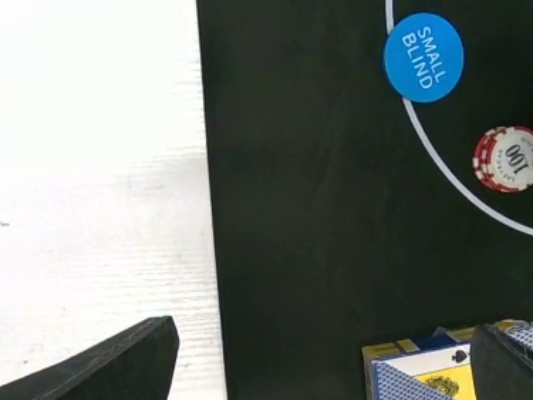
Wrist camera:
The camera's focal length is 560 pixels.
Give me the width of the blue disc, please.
0.050 m
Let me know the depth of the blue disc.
0.328 m
